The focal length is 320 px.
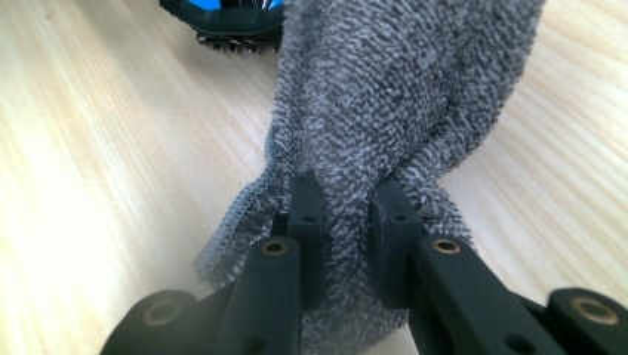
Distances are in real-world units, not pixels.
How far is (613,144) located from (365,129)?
13.0 cm

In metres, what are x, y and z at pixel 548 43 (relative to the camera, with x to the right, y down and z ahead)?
(0.110, -0.063, 0.150)

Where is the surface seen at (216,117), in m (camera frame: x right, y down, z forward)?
(-0.046, -0.028, 0.153)

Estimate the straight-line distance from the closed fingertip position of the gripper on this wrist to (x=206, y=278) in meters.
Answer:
0.056

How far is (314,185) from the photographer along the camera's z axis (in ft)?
0.253

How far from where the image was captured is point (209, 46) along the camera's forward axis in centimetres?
16.4

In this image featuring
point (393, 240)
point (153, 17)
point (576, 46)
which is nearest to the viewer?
point (393, 240)

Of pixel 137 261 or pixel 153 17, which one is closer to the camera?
pixel 137 261

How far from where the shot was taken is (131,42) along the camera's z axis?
169mm

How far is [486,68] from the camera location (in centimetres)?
8.2

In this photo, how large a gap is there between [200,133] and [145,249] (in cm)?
5.7

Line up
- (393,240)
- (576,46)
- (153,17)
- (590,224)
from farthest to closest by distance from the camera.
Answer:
(153,17) > (576,46) > (590,224) > (393,240)

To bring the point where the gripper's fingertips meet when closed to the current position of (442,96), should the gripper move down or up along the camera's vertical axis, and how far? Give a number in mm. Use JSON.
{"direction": "up", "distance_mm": 27}

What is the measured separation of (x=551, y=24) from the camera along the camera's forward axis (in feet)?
0.499

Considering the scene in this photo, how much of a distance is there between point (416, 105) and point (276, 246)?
4.7cm

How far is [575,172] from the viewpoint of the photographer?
133 millimetres

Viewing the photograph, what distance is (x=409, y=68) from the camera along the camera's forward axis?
74 mm

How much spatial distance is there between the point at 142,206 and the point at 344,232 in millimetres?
108

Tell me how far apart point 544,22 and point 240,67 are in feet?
0.485

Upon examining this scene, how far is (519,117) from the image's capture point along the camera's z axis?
141mm

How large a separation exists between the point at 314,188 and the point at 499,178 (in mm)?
98

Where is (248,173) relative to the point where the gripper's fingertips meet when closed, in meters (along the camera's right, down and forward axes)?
(-0.038, -0.008, 0.031)

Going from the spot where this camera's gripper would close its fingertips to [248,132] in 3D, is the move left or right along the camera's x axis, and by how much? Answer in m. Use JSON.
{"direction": "left", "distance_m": 0.039}

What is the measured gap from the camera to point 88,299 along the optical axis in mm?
135

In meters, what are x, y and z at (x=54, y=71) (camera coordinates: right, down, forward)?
(-0.136, -0.055, 0.168)

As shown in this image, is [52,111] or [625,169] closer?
[625,169]

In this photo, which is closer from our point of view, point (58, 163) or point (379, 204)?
point (379, 204)
